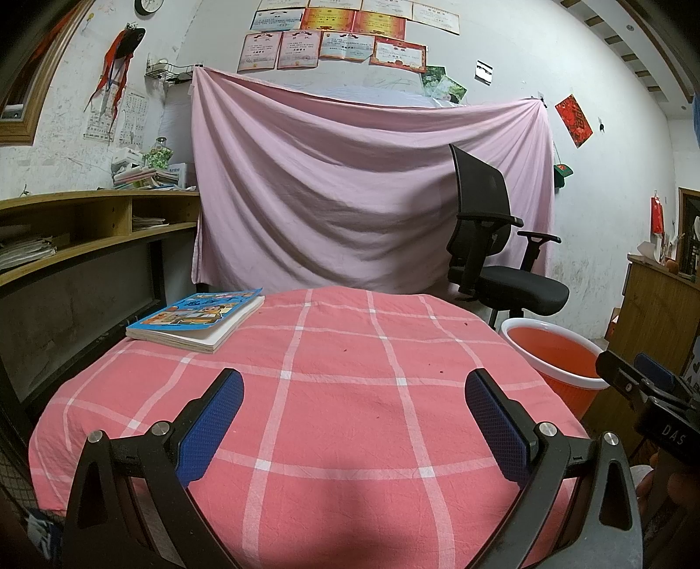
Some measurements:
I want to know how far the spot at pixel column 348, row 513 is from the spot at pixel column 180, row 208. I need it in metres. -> 1.23
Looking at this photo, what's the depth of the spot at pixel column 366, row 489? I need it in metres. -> 0.13
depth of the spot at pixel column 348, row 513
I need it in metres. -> 0.11
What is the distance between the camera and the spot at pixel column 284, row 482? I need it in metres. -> 0.13
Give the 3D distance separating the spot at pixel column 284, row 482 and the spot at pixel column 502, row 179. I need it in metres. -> 1.40
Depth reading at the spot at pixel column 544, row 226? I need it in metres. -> 1.16
